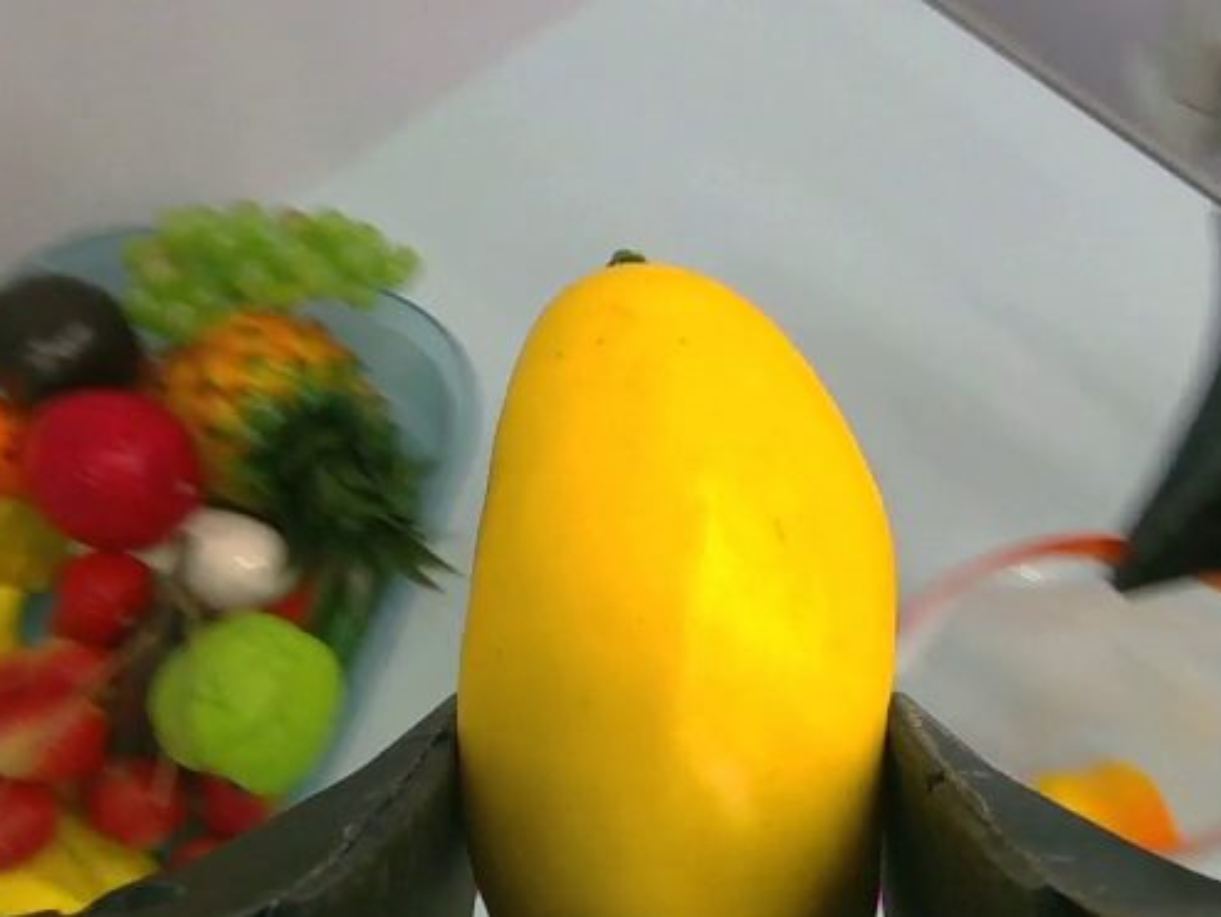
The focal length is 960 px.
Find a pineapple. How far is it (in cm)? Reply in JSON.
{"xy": [290, 421], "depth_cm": 42.3}
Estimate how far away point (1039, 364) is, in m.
0.59
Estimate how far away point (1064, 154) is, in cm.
65.9
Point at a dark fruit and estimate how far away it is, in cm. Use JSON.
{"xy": [48, 329], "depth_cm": 39.7}
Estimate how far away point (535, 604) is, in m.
0.11
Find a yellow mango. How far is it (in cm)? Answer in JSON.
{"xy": [673, 668], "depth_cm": 10.0}
